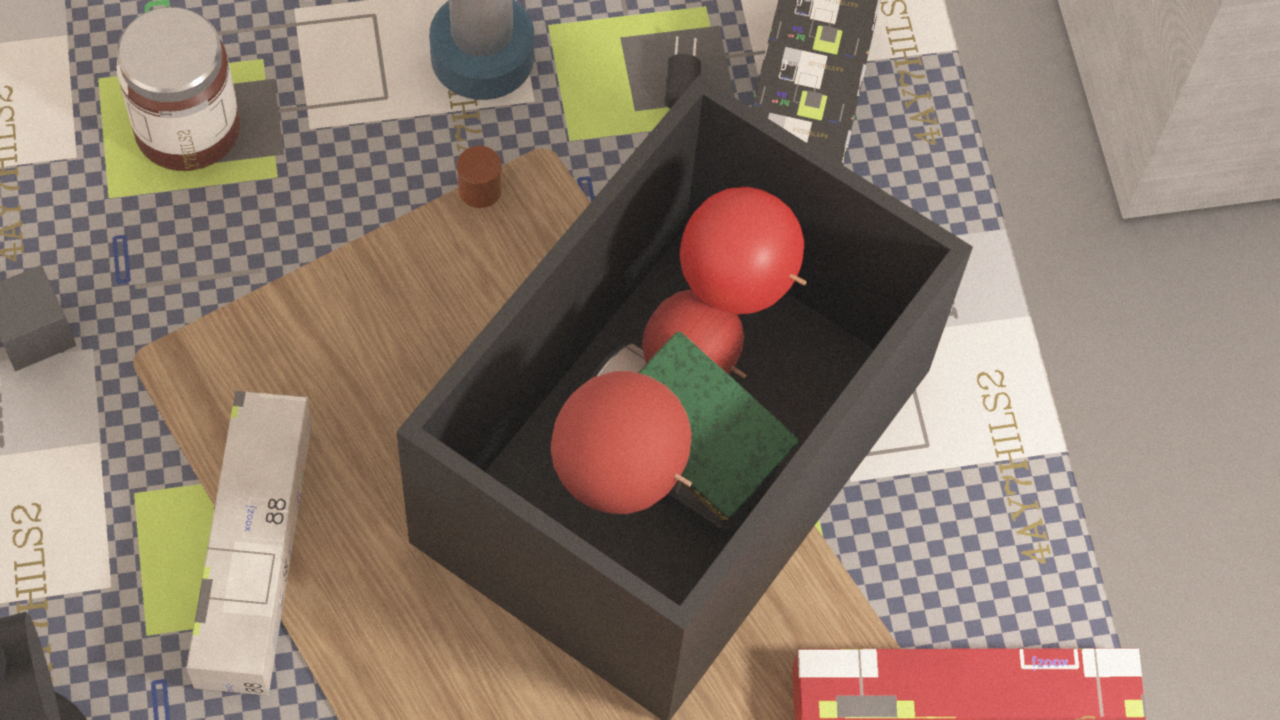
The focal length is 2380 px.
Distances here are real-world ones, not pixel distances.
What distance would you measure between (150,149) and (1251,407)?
1.306 meters

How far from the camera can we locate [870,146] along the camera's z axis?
1650 millimetres

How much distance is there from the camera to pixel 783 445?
141.0 cm

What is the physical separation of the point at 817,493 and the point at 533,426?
0.202 m

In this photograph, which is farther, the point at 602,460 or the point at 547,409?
the point at 547,409

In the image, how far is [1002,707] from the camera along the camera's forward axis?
1.433m

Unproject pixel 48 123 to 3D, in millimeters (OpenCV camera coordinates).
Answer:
(-404, -162, 1628)

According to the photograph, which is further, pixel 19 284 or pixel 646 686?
pixel 19 284

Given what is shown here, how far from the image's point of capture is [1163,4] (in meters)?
2.340

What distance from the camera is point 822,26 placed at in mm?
1611

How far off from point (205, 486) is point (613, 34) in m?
0.437

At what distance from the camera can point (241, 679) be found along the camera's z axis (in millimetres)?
1430

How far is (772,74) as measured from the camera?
1.592 meters

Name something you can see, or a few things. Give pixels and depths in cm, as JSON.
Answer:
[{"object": "jar", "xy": [178, 89], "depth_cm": 152.8}, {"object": "box", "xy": [250, 544], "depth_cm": 145.4}]

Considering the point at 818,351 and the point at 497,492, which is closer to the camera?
the point at 497,492

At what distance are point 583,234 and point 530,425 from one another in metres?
0.176

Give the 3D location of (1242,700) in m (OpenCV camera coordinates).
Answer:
(0.587, 0.332, 2.320)

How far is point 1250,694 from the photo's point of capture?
7.621 ft
